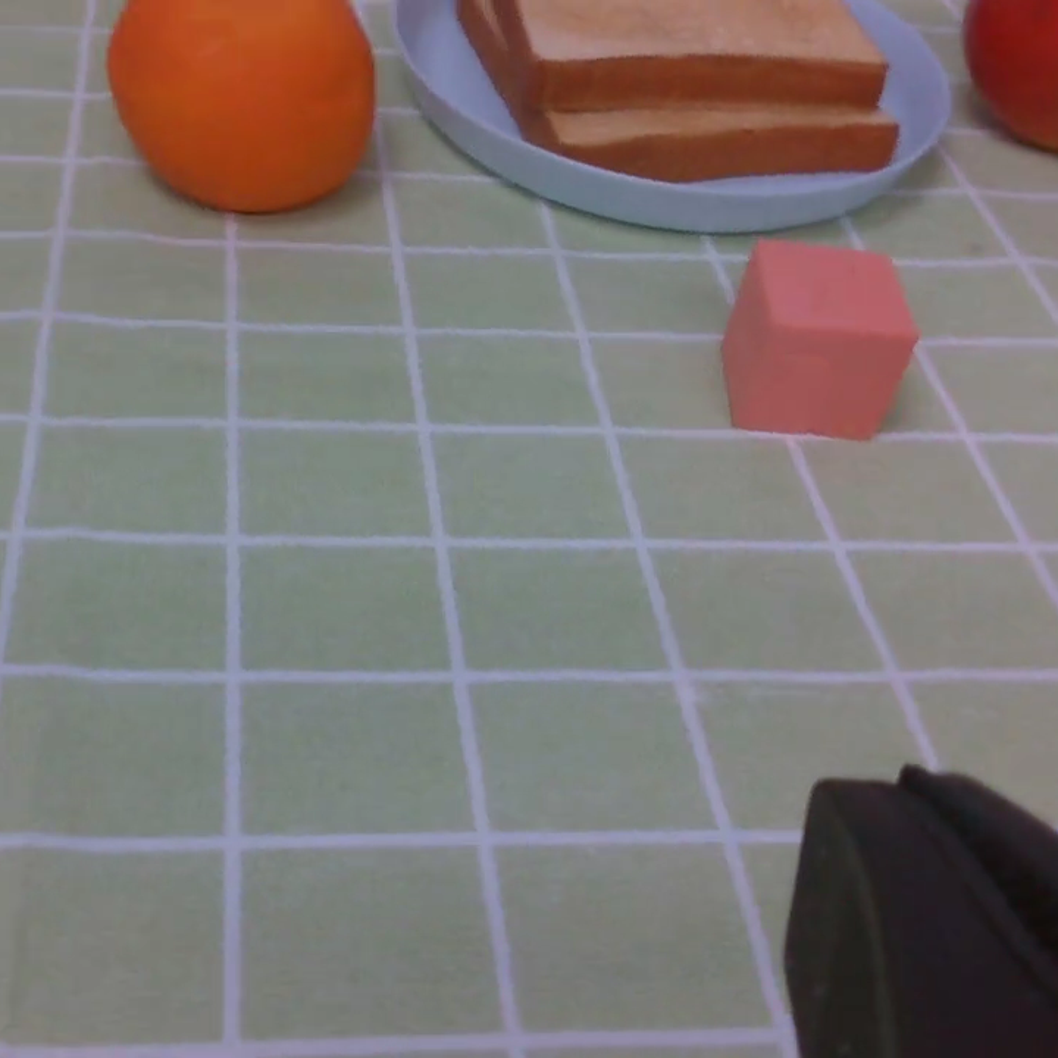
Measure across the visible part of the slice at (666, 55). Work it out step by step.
Actual size ≈ 11.5 cm
Endpoints: (522, 55), (883, 55)
Size in pixels = 883 - 522 = 361 px
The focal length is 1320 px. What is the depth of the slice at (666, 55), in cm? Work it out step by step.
Depth = focal length × actual size / size in pixels = 1320 × 11.5 / 361 = 42.0 cm
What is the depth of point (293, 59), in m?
0.357
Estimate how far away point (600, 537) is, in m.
0.312
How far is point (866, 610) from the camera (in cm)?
30.3
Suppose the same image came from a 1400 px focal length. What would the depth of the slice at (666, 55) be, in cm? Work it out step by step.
Depth = focal length × actual size / size in pixels = 1400 × 11.5 / 361 = 44.6 cm
